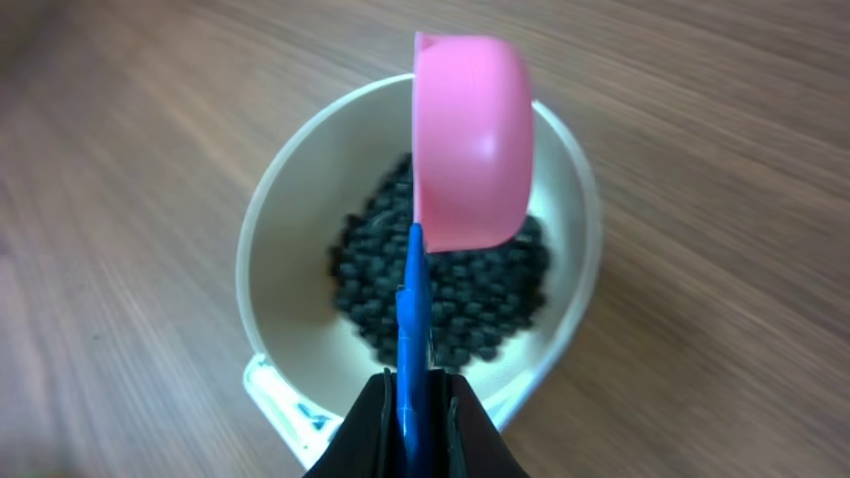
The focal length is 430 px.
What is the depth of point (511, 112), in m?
0.120
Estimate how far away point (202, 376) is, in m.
0.329
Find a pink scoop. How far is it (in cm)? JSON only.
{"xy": [473, 117], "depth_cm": 11.9}
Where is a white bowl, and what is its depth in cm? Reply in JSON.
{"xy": [320, 179], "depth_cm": 24.9}
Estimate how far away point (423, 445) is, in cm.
7.3
